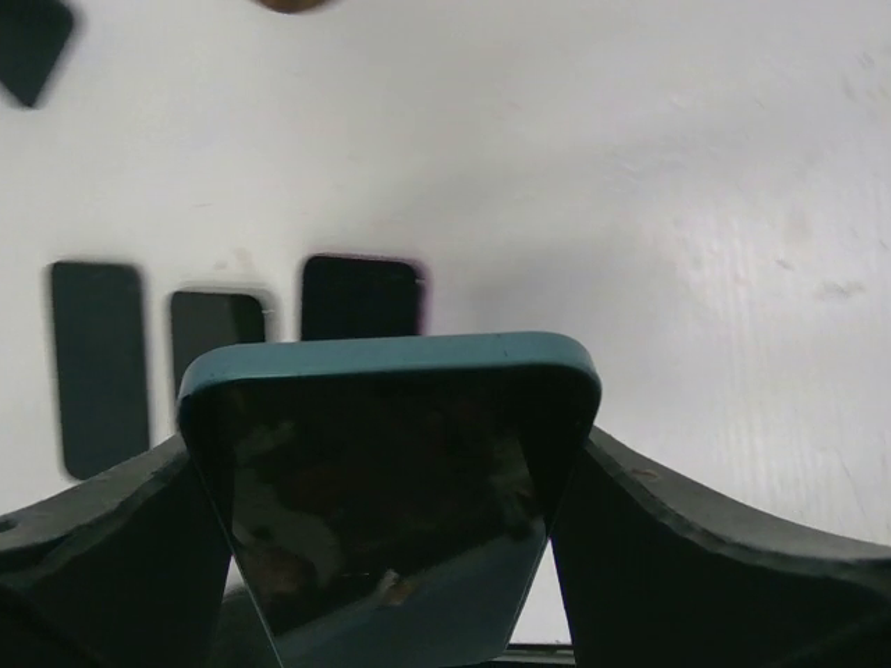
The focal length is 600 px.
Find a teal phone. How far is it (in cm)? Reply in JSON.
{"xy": [383, 448], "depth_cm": 10.7}
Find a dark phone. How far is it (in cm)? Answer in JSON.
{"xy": [216, 319], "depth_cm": 34.9}
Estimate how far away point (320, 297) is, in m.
0.327
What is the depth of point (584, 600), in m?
0.113
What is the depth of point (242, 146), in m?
0.333
